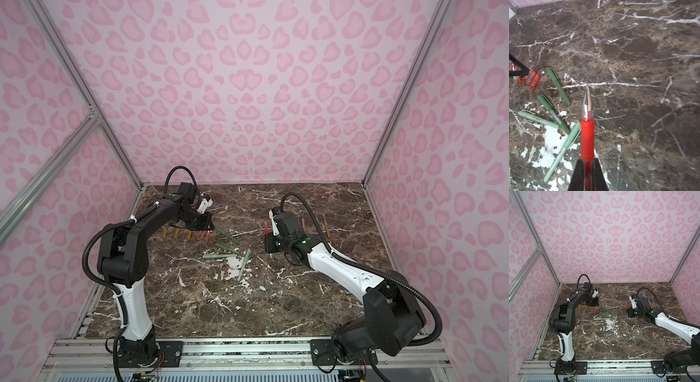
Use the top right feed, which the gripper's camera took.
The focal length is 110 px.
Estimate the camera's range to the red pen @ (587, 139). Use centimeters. Close to 8.1 centimeters.
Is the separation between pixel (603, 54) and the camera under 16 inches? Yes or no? Yes
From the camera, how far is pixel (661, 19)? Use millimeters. About 281 millimeters from the camera.
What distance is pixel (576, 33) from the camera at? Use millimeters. 326 millimeters from the camera.
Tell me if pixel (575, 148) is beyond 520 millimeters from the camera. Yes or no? No
